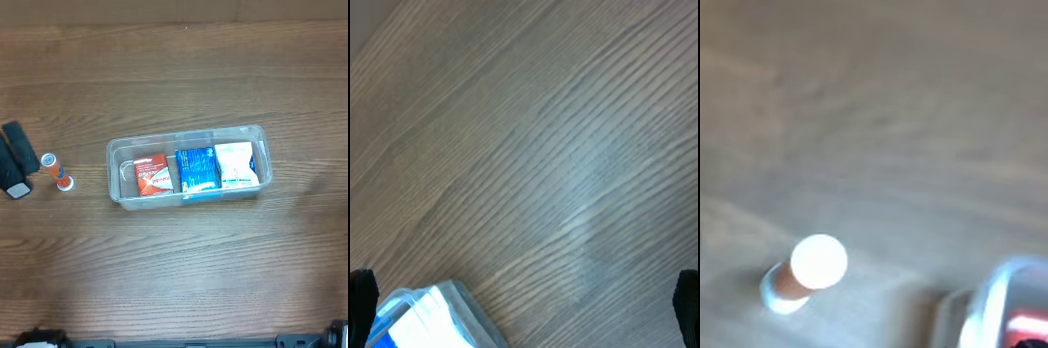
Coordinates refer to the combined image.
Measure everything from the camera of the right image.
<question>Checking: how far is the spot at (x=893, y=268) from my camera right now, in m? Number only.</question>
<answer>0.447</answer>
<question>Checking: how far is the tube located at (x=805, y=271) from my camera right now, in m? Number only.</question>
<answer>0.293</answer>
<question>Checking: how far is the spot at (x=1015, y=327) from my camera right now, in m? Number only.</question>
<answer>0.433</answer>
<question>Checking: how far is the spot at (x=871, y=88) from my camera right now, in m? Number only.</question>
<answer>0.487</answer>
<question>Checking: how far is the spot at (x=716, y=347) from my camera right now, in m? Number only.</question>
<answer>0.394</answer>
